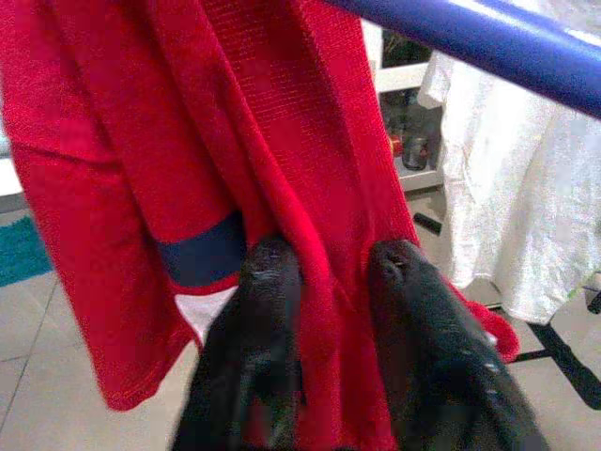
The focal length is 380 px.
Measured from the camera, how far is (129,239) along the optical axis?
122 millimetres

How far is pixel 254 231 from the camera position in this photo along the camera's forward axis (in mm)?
95

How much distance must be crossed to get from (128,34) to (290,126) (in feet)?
0.12

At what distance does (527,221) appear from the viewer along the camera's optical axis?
626 millimetres

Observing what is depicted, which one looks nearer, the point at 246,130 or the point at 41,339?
the point at 246,130

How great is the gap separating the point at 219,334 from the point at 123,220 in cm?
7.0

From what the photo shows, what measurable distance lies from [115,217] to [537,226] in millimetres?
671

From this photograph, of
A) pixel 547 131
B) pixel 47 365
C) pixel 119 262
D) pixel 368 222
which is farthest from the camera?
pixel 47 365

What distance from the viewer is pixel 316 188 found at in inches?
3.64

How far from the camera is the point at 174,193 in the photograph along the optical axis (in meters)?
0.10

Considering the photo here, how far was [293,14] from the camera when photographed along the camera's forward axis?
0.236ft

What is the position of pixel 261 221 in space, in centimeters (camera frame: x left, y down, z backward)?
(1.0, -0.2, -9.3)

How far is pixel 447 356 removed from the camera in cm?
5.9

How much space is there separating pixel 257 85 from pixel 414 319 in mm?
56

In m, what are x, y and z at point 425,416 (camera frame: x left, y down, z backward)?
(-0.020, 0.031, -0.061)

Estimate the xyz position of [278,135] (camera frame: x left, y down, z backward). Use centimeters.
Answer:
(0.6, -2.1, -8.7)

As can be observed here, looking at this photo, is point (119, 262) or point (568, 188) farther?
point (568, 188)

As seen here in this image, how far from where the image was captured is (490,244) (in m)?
0.68

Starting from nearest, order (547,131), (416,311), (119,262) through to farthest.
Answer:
1. (416,311)
2. (119,262)
3. (547,131)

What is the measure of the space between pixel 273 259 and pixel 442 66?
1.883 ft

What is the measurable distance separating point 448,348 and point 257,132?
0.06 metres

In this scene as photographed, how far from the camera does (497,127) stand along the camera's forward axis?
1.839ft
